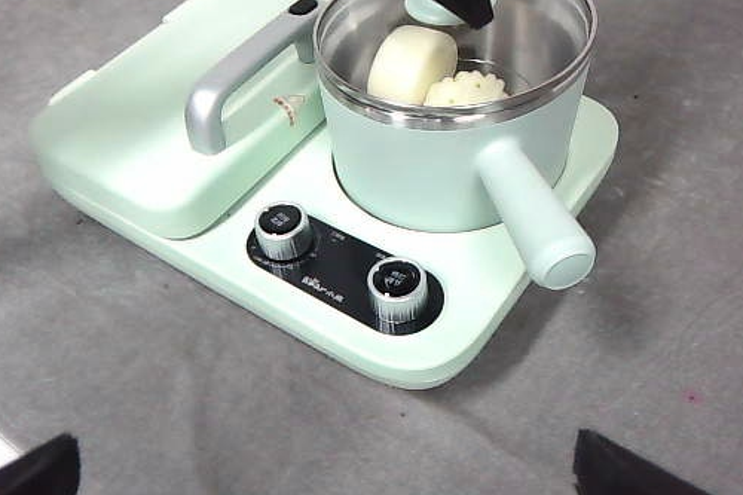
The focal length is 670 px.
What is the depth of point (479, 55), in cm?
42.6
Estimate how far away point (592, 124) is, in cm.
44.8
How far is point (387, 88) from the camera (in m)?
0.412
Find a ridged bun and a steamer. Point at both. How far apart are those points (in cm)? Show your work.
Ridged bun: at (470, 88), depth ≈ 40.1 cm
Steamer: at (448, 162), depth ≈ 36.1 cm
Difference in the image plane ≈ 5.6 cm
Depth difference = 40.1 - 36.1 = 4.0 cm
Distance = √(difference in the image plane² + depth difference²) = √(5.6² + 4.0²) = 6.9 cm
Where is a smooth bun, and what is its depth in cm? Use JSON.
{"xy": [410, 61], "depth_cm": 40.6}
